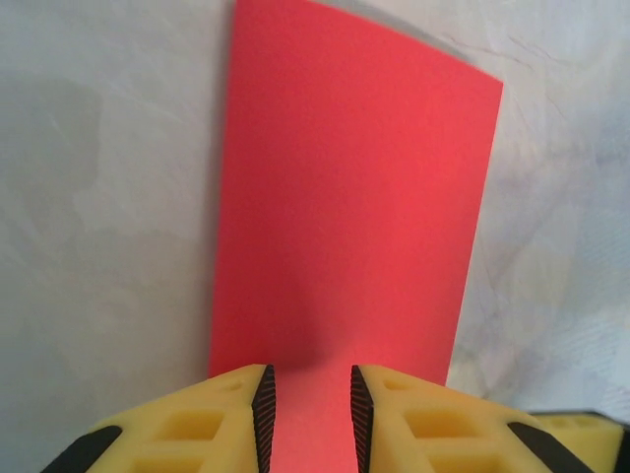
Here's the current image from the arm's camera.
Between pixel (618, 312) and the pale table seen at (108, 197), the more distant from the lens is pixel (618, 312).
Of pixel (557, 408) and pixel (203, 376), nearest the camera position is pixel (203, 376).
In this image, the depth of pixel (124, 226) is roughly 80 mm.
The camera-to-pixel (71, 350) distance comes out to 78 mm.
